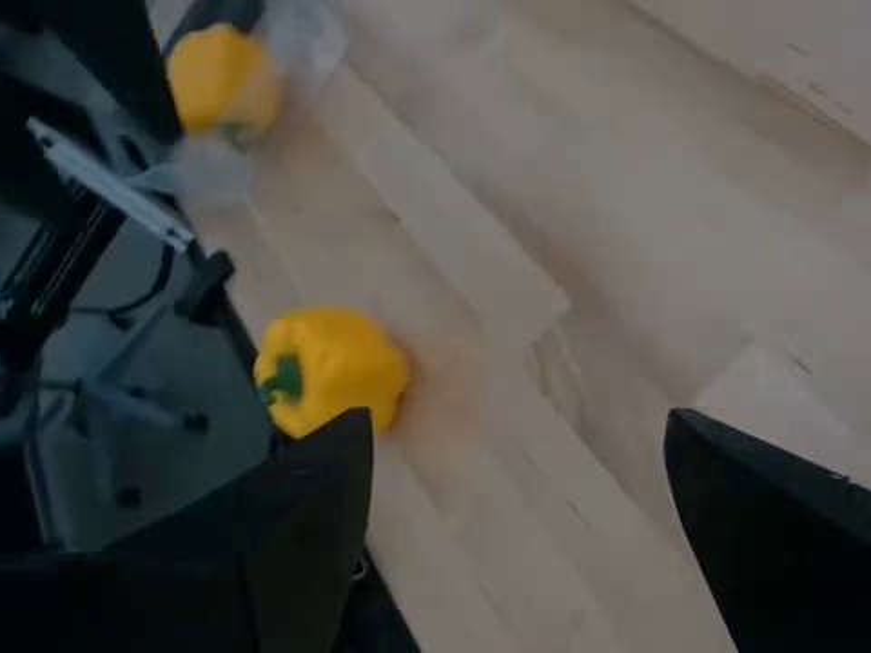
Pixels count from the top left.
In the gripper's forward direction, the gap from the tips to the yellow pepper near (329, 363) measures one hundred seventy-nine millimetres.
The lateral offset of the yellow pepper near (329, 363) from the gripper fingertips is eighty-two millimetres left.
